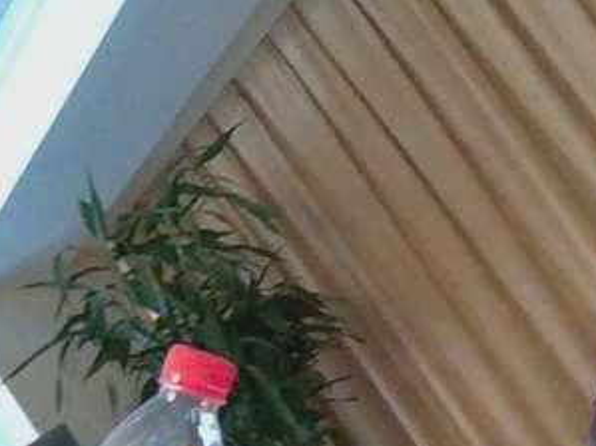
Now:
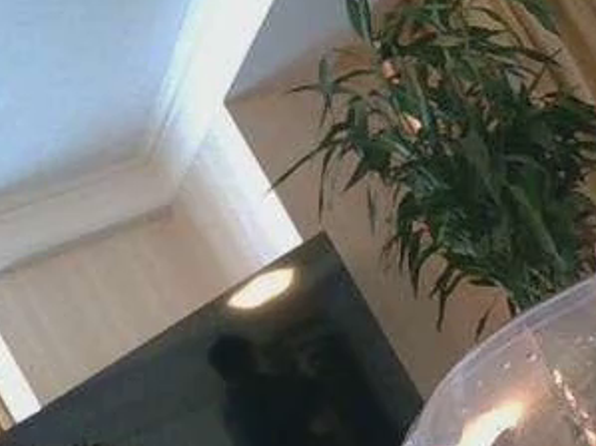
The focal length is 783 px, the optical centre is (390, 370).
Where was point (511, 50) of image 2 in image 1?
[239, 248]
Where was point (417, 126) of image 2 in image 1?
[155, 317]
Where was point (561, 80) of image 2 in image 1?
[286, 272]
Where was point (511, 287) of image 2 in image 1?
out of view
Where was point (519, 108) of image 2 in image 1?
[250, 298]
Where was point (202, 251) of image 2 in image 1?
out of view
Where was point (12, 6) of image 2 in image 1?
out of view
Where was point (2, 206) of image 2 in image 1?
out of view
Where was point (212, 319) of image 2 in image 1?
out of view
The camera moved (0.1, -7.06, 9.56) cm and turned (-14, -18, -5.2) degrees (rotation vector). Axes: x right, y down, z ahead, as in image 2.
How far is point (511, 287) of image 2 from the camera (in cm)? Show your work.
Same point in image 1: out of view, so can't triangulate
Depth by eye ~ 218.4 cm
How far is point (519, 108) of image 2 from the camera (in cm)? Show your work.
Same point in image 1: (250, 298)
Lens distortion: small
With the camera's turn undone = (250, 298) rotated by (14, 18, 5.2) degrees = (515, 94)
Parallax in y = 94 - 108 = -14 px
Pixels from centre = 94 - 370 = -276 px
Depth = (focal length * move down - pixels from centre * move ahead) / parallax = (783 * (-7.06) - (-276) * 9.56) / (-14) = (-5527.98 - (-2638.56)) / (-14) = -2889.42 / (-14) = 206.4 cm
